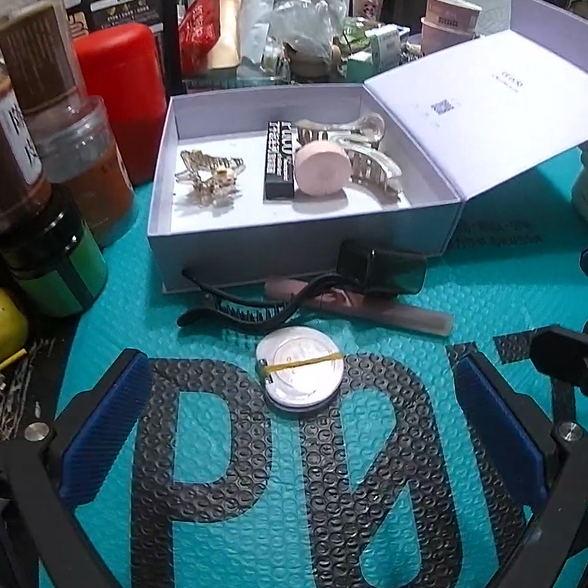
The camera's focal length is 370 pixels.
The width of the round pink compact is 5.0 cm.
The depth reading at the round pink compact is 31.1 cm.
